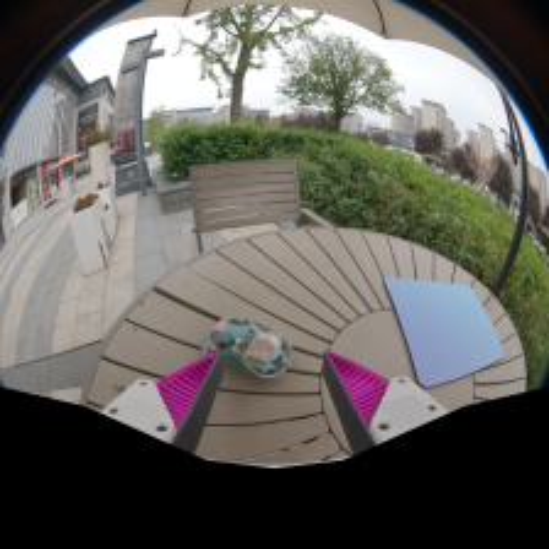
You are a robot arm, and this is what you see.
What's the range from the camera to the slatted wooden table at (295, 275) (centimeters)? 35.0 centimeters
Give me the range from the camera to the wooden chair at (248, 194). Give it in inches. 34.1 inches
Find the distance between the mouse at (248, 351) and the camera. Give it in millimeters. 203 millimeters
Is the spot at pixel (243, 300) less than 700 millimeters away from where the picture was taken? yes
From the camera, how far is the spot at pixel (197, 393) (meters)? 0.094 meters
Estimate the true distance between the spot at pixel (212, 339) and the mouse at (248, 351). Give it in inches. 1.9 inches
